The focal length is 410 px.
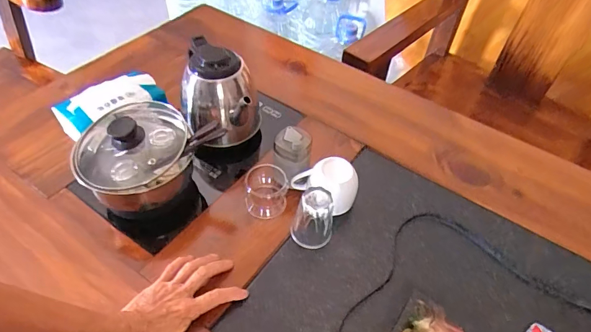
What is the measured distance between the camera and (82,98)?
2.232 feet

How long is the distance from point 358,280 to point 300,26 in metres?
1.636

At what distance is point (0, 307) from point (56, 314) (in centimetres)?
4.9

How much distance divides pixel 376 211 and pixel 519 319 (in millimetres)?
235

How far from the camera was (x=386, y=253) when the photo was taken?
1.910 feet

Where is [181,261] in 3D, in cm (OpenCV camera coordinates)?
(-15.1, 12.6, 53.8)

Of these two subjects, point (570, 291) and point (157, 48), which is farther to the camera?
point (157, 48)

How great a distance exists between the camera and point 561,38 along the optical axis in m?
1.203

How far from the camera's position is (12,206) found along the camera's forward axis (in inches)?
23.98

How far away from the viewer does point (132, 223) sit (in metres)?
0.614

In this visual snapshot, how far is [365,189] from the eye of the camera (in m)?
0.656

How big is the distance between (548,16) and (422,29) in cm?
36.6

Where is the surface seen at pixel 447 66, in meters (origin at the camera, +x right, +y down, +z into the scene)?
(0.567, -0.371, 1.512)

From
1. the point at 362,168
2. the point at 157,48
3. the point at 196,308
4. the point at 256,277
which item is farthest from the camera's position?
the point at 157,48

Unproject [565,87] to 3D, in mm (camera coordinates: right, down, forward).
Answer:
(982, -288, 1473)

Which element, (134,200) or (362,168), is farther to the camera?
(362,168)

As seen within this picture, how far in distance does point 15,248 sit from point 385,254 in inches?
20.35

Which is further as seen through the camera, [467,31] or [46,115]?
[467,31]

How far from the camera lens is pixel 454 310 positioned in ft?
1.739

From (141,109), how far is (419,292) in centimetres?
48.3

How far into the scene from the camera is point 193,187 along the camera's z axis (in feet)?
2.038

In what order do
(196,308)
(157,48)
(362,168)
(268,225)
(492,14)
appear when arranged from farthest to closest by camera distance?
1. (492,14)
2. (157,48)
3. (362,168)
4. (268,225)
5. (196,308)

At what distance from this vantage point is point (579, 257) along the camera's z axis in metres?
0.592
